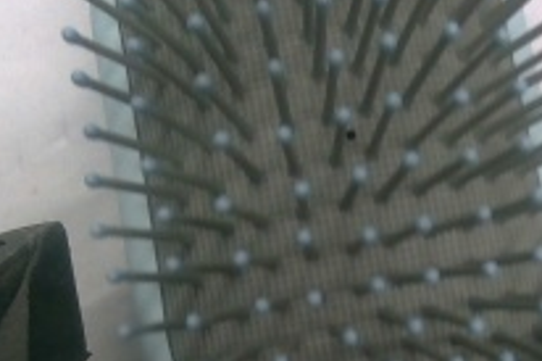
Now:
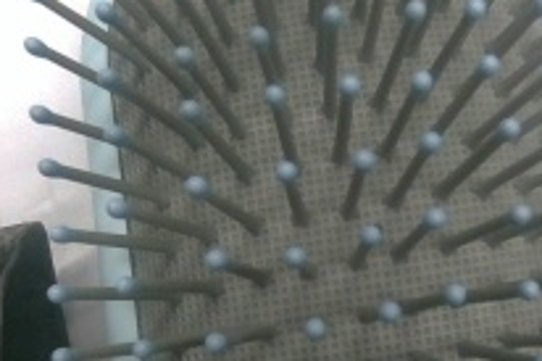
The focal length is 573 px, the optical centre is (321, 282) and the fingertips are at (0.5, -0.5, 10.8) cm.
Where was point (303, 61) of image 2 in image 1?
[294, 33]
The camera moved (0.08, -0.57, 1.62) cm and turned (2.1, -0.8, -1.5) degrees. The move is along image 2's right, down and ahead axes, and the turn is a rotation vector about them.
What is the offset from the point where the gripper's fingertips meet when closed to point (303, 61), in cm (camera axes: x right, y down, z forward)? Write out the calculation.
Same point in image 1: (294, 33)
Lens distortion: small
Without the rotation = (294, 33) rotated by (-2.1, 0.8, 1.5) degrees = (309, 57)
Shift in x = 309 - 303 = 6 px, too small to triangulate
Depth ≈ 9.6 cm
Right of the camera = (x - centre x) * depth / focal length = (303 - 321) * 9.6 / 573 = -0.3 cm
Down from the camera = (y - centre y) * depth / focal length = (61 - 282) * 9.6 / 573 = -3.7 cm
Offset = (right, down, depth) - fingertips = (-0.3, -3.7, 9.6) - (0.5, -0.5, 10.8) = (-0.8, -3.2, -1.2) cm
If I closed now, would that point be between the fingertips? no
